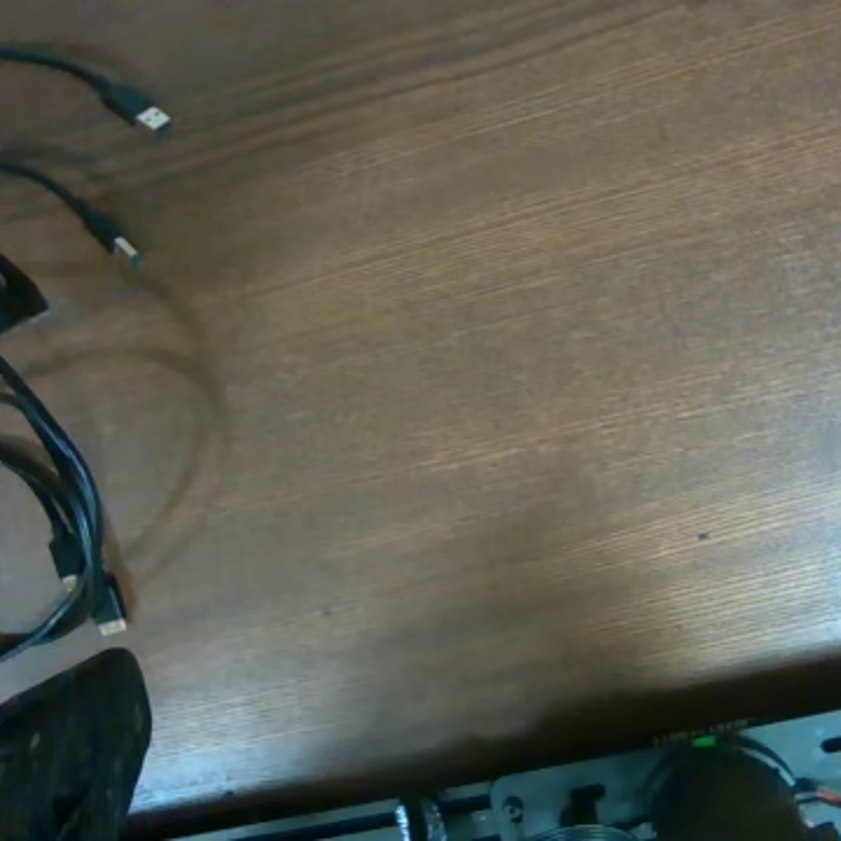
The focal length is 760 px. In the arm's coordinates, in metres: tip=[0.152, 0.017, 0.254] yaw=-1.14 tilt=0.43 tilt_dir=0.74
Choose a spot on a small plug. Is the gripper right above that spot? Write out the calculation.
Small plug: at (129, 103)
Going straight down, the gripper lands at: (599, 479)
Error right in the image ≈ -0.243 m
Error up in the image ≈ 0.189 m
Image right, in the arm's axes = (cos(yaw), sin(yaw)) = (cos(-1.14), sin(-1.14)) = (0.418, -0.909)
Image up, in the arm's axes = (-sin(yaw), cos(yaw)) = (0.909, 0.418)
Move = error right * image right + error up * image up = -0.243 * (0.418, -0.909) + 0.189 * (0.909, 0.418) = (0.070, 0.300) m
New position = tip + move = (0.152, 0.017) + (0.070, 0.300) = (0.222, 0.317) m
Distance to move = sqrt(0.070^2 + 0.300^2) = 0.308 m
Lined up (within 0.02 m)? 0.308 >= 0.02, so no
